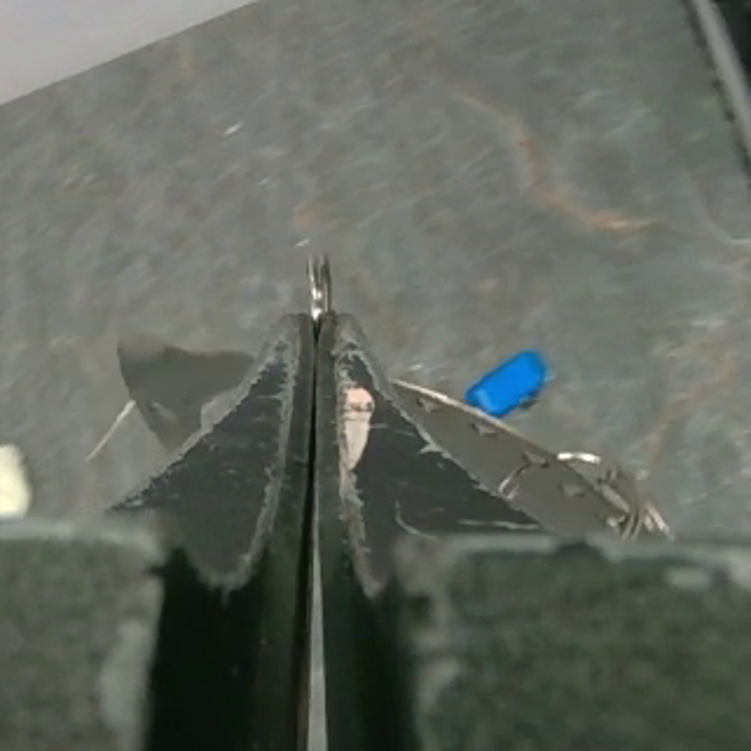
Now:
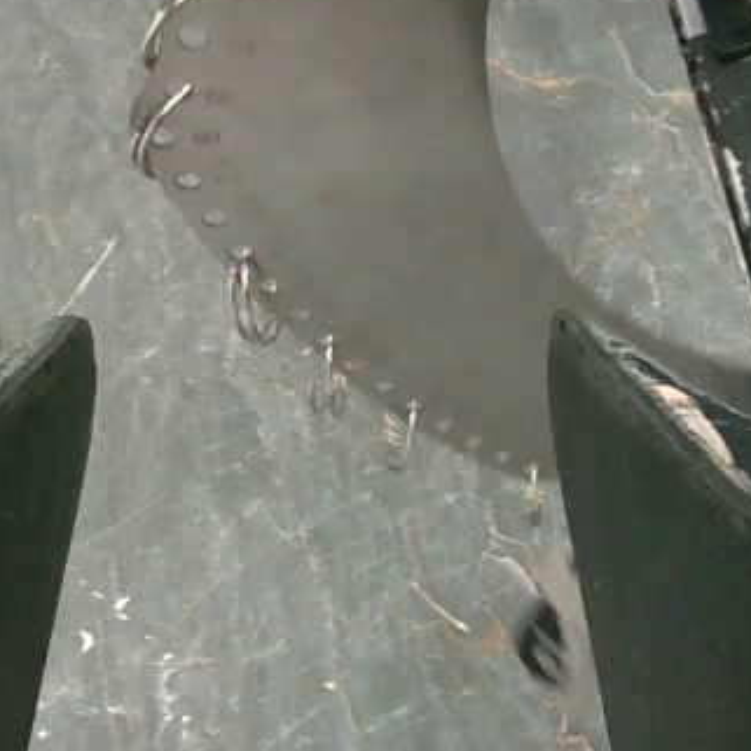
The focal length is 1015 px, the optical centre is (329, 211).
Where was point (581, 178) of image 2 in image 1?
[656, 329]
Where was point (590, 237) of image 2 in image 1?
[670, 394]
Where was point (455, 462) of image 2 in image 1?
hidden
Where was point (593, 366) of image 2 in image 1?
on the gripper
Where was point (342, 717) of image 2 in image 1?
out of view
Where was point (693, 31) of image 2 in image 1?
out of view
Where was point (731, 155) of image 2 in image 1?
out of view
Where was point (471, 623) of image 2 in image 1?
out of view
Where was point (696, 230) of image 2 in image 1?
out of view
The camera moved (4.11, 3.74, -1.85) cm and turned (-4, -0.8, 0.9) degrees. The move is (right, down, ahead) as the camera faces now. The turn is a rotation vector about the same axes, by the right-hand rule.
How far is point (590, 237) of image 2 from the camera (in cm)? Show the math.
Match in image 1: (670, 394)
Lens distortion: small
Corrected for the turn = (670, 394) rotated by (4, 0.8, -0.9) degrees = (685, 317)
Disparity in x = 685 − 590 = 95 px
Pixels from centre = 685 − 329 = 356 px
Depth = (focal length × move right − pixels from centre × move ahead) / disparity = (1015 × 4.11 − 356 × (-1.85)) / 95 = (4171.65 − (-658.6)) / 95 = 4830.25 / 95 = 50.8 cm
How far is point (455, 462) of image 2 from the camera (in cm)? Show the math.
Match in image 1: hidden, so can't triangulate
Depth ≈ 47.0 cm
